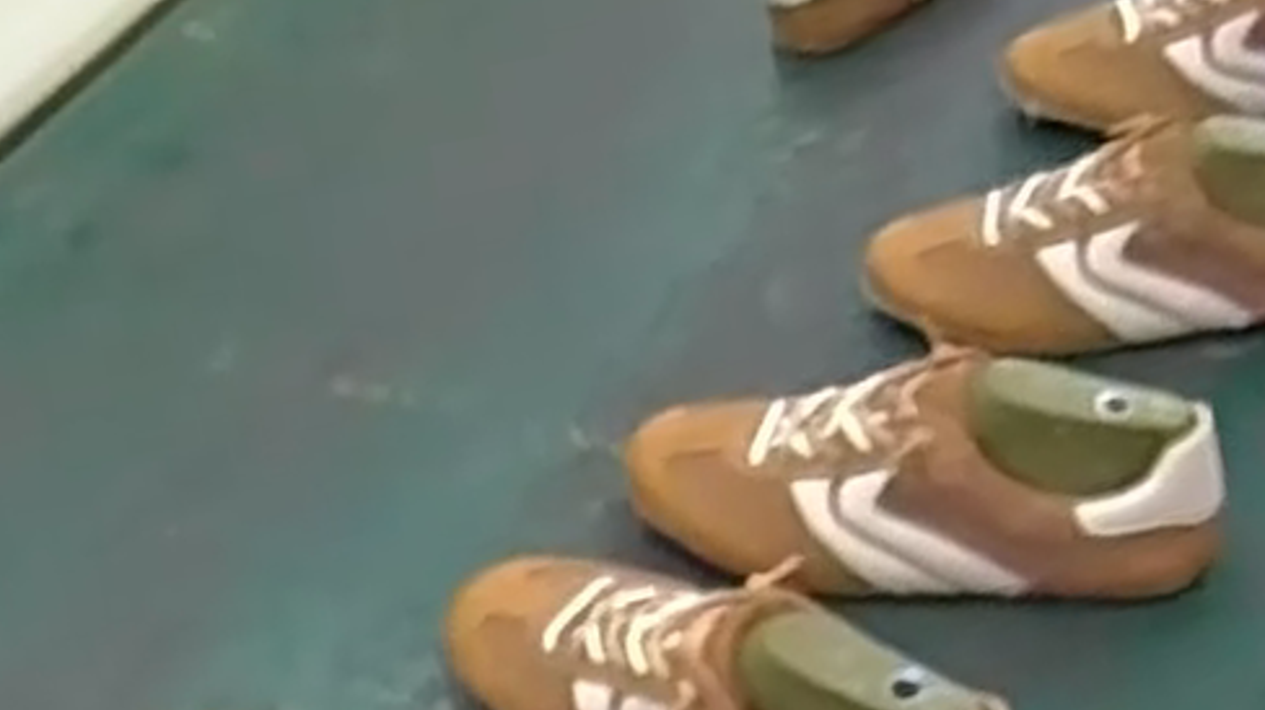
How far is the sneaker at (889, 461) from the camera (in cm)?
88.9
